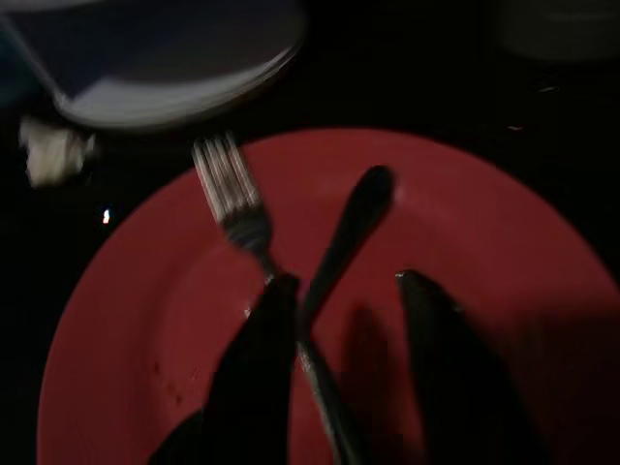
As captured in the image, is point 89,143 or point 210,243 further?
point 89,143

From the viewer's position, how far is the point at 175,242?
0.190 m

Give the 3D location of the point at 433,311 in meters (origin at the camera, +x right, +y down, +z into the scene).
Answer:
(0.026, 0.018, 0.085)

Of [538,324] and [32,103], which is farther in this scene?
[32,103]

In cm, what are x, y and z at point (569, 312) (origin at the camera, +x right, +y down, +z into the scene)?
(9.5, 3.0, 14.4)

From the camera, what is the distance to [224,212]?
0.644 ft

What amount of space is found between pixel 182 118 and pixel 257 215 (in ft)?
0.458

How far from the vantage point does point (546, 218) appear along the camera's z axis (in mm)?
165

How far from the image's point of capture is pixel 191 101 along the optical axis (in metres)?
0.287

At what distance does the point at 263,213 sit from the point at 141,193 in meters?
0.100

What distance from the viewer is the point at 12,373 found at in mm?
173

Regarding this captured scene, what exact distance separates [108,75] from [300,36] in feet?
0.565

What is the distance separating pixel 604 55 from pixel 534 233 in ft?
0.587

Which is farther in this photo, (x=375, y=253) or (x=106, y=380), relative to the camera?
(x=375, y=253)

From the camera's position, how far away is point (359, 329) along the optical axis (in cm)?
15.9

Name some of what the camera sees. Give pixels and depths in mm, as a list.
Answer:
- pink plate (523,291): 155 mm

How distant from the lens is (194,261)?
0.187 meters

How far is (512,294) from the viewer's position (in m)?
0.156
